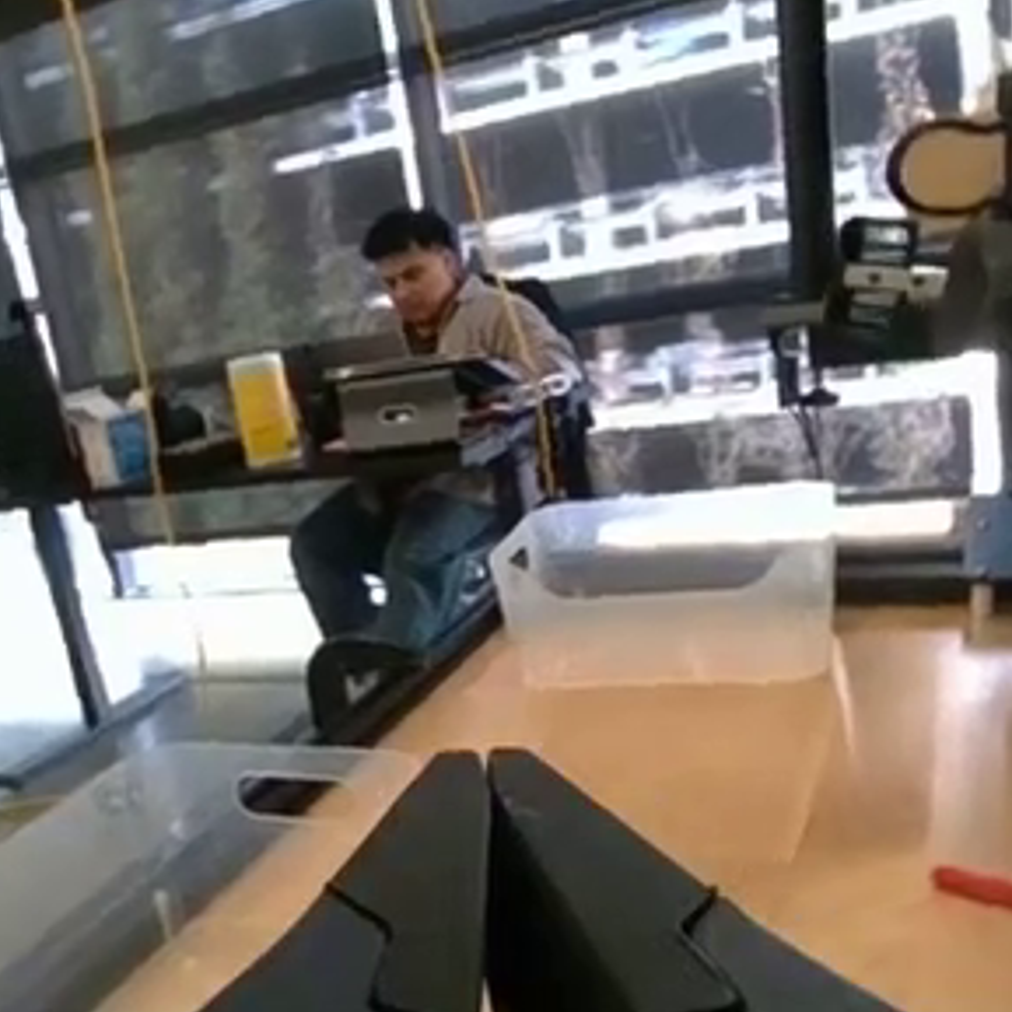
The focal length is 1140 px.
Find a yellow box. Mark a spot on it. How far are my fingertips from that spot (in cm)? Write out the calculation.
Where the fingertips would meet: pixel (490, 808), depth: about 11.0 cm
Yellow box: pixel (271, 404), depth: about 240.5 cm
Ahead = object depth - fingertip depth = 240.5 - 11.0 = 229.5 cm
Right of the fingertips: about -25.1 cm
Down from the fingertips: about -45.4 cm
Distance = sqrt(ahead^2 + right^2 + down^2) = sqrt(229.5^2 + (-25.1)^2 + (-45.4)^2) = 235.3 cm
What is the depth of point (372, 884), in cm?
7.5
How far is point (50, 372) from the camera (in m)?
2.440
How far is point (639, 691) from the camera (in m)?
0.657
